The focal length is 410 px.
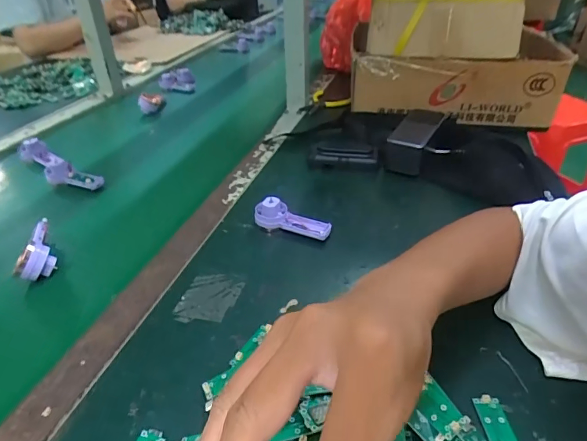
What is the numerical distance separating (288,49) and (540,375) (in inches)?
24.74

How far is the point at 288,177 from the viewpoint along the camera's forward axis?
1.931 feet

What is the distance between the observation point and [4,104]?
82.0 centimetres

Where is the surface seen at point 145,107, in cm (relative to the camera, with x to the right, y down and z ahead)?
(-29.3, -22.5, 81.4)

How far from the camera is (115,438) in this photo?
0.290 meters

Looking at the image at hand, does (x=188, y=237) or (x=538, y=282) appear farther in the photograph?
(x=188, y=237)

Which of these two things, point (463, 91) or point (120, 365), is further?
point (463, 91)

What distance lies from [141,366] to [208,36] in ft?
3.986

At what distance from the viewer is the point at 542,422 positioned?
11.78 inches

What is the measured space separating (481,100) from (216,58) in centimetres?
79.4

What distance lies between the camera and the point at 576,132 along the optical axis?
1.348 m

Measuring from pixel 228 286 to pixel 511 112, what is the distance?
1.828 feet

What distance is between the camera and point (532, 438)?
0.291m

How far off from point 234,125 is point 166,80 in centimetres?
23.1

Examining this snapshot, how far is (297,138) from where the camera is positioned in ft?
2.227

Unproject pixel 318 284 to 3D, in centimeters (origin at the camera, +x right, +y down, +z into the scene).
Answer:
(2.6, 6.6, 42.1)

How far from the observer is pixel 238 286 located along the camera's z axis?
0.412m

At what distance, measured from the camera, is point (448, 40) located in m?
0.679

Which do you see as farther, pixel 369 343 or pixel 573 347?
pixel 573 347

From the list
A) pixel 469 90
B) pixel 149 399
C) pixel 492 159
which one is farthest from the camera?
pixel 469 90

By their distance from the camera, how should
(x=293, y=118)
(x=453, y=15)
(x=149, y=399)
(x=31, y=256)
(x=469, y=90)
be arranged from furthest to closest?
1. (x=293, y=118)
2. (x=469, y=90)
3. (x=453, y=15)
4. (x=31, y=256)
5. (x=149, y=399)

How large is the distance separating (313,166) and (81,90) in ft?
1.975

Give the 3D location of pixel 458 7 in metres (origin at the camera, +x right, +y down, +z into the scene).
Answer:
(0.240, -0.309, 0.595)
